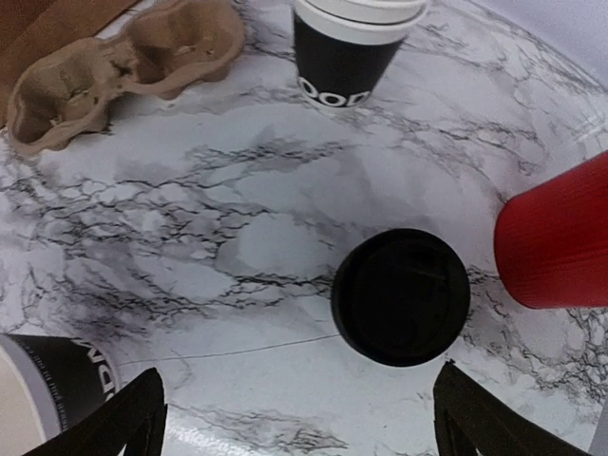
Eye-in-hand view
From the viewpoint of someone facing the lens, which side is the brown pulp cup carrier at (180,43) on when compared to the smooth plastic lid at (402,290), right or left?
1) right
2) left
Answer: 1
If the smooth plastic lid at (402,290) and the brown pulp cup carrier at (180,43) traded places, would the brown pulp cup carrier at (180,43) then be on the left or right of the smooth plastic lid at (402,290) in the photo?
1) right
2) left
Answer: 1
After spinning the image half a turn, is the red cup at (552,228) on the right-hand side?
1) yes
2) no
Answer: 2
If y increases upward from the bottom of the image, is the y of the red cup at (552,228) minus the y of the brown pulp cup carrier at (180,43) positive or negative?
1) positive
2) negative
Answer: 2
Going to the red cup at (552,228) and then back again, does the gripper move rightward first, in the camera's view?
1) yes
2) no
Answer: 1
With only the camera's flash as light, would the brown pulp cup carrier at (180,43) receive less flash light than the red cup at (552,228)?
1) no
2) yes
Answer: 2
